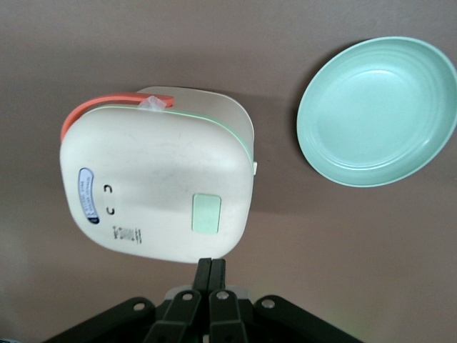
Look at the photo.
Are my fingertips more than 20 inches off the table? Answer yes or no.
no
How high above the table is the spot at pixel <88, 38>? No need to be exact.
0 inches
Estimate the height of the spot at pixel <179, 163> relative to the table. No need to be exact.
7 inches
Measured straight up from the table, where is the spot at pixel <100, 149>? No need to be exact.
7 inches
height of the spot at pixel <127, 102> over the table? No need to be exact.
6 inches
